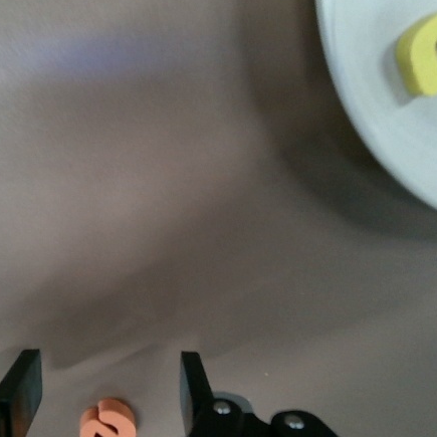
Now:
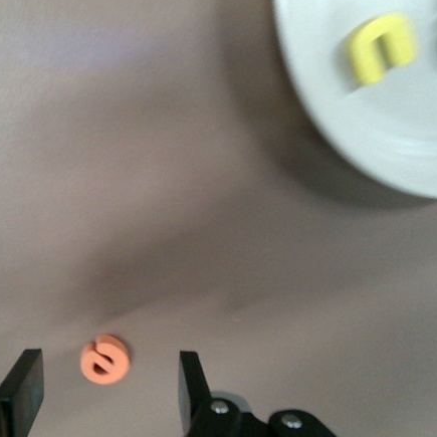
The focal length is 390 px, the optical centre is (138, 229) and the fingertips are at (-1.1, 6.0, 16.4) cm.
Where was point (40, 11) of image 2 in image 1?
[18, 21]
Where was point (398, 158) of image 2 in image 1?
out of view
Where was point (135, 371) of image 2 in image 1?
out of view
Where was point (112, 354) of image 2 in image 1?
[117, 422]
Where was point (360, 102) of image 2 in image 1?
[414, 118]
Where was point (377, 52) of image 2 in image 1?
out of view
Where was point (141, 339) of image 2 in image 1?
[149, 399]
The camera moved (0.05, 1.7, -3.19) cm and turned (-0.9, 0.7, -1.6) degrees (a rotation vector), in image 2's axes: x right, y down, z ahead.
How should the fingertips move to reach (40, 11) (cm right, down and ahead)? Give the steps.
Match in image 1: (18, 21)
Lens distortion: small
Without the rotation = (18, 21) rotated by (0.9, -0.7, 1.6) degrees = (18, 9)
Shift in x = 18 - 40 = -22 px
Pixels from centre = 18 - 138 = -120 px
Depth = (focal length * move right - pixels from centre * move ahead) / shift = (390 * 0.05 - (-120) * (-3.19)) / (-22) = (19.5 - 382.8) / (-22) = -363.3 / (-22) = 16.5 cm
Right of the camera = (x - centre x) * depth / focal length = (40 - 138) * 16.5 / 390 = -4.1 cm
Down from the camera = (y - centre y) * depth / focal length = (11 - 229) * 16.5 / 390 = -9.2 cm
Offset = (right, down, depth) - fingertips = (-4.1, -9.2, 16.5) - (-1.1, 6.0, 16.4) = (-3.0, -15.2, 0.1) cm
Is that point where the fingertips would close? no
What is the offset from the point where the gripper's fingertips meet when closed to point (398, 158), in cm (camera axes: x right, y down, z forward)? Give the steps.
Match in image 1: out of view, so can't triangulate
Depth ~ 17.7 cm
Right of the camera ~ 12.0 cm
Down from the camera ~ -3.3 cm
Offset = (right, down, depth) - fingertips = (12.0, -3.3, 17.7) - (-1.1, 6.0, 16.4) = (13.1, -9.3, 1.3) cm
Is that point where the fingertips would close? no
